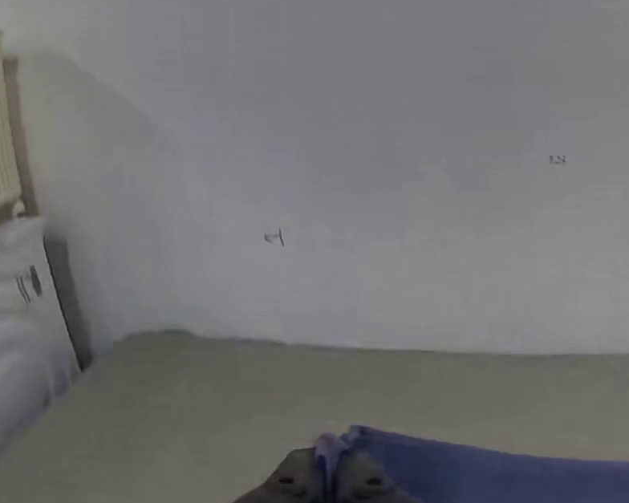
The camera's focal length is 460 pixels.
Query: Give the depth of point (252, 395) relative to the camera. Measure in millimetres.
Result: 916 mm
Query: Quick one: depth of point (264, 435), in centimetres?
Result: 79.6 cm
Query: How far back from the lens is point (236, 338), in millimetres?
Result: 1165 mm
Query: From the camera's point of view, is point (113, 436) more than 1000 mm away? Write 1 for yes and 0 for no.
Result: 0
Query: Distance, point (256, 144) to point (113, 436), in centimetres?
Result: 68.1 cm
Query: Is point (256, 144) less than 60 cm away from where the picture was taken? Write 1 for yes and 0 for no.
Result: 0
